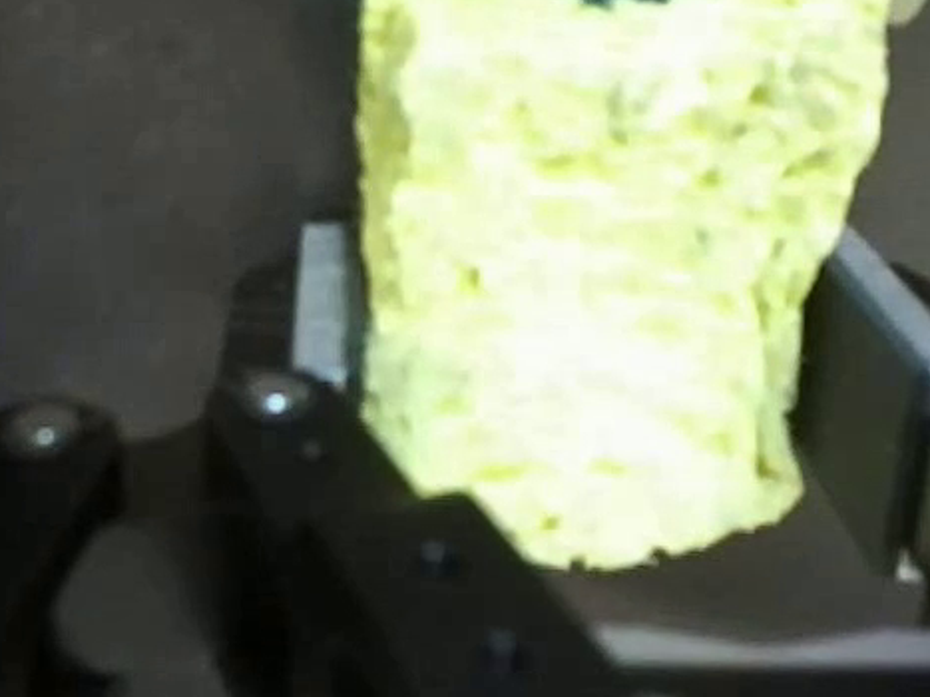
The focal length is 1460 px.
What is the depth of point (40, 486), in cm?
11.1
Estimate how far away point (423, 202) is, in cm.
14.3
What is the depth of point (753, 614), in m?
0.198
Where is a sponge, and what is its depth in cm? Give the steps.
Position in the image: (616, 124)
Edge pixels: (368, 270), (822, 261)
Size in pixels = √((822 − 368)² + (270 − 261)²) = 454 px
Real size ≈ 4.7 cm
Depth = focal length × real size ÷ size in pixels = 1460 × 4.7 ÷ 454 = 15.1 cm
